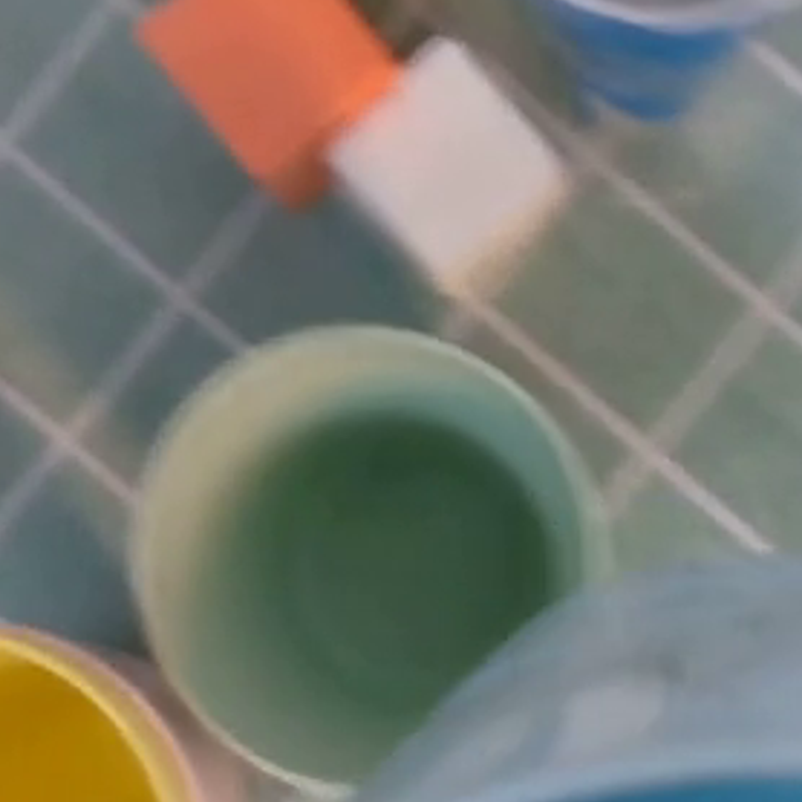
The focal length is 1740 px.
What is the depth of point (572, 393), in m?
0.373
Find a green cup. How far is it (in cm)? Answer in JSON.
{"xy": [362, 506], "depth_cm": 37.2}
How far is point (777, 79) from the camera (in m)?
0.372
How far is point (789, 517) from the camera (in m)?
0.373
